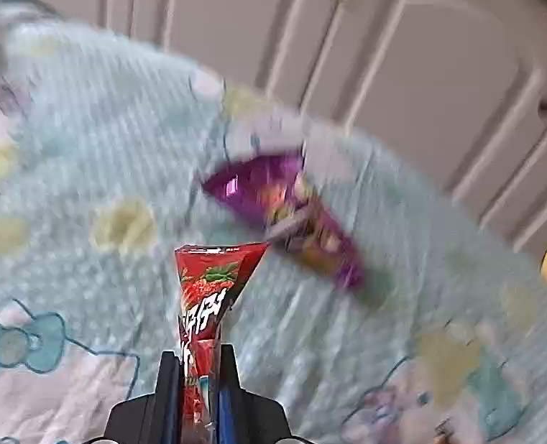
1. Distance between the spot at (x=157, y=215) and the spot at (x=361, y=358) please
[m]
0.115 m.
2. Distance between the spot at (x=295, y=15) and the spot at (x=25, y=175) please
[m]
0.628 m.
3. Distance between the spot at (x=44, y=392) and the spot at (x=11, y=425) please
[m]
0.018 m.
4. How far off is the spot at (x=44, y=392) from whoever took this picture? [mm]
134 mm.
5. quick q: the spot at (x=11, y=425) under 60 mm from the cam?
No.
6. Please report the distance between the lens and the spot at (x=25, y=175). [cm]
19.2 cm.
